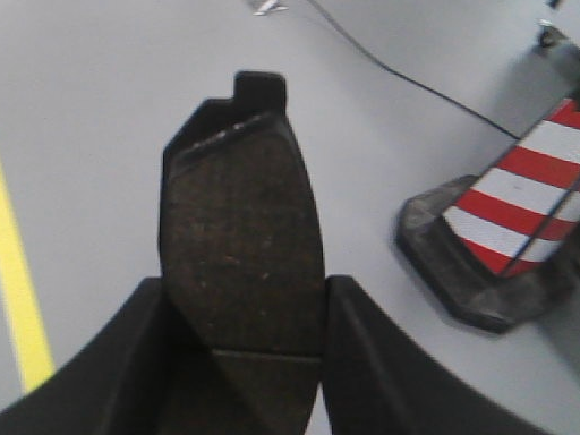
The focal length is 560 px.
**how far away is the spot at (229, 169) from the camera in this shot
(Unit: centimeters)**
12.5 cm

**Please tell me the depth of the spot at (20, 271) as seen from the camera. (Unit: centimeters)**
113.9 cm

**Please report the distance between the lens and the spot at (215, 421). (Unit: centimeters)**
13.5 cm

